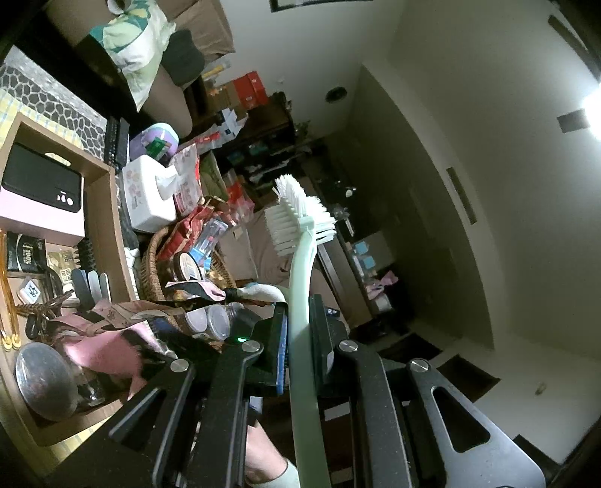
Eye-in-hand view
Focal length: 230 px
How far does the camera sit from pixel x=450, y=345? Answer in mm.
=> I'd estimate 2630 mm.
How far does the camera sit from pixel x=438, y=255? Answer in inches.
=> 105 in or so.
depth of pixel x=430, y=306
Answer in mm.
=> I'd estimate 3343 mm.
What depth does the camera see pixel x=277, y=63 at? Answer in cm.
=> 178 cm from the camera.
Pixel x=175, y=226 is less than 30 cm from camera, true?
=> no
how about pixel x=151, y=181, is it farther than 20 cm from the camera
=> yes
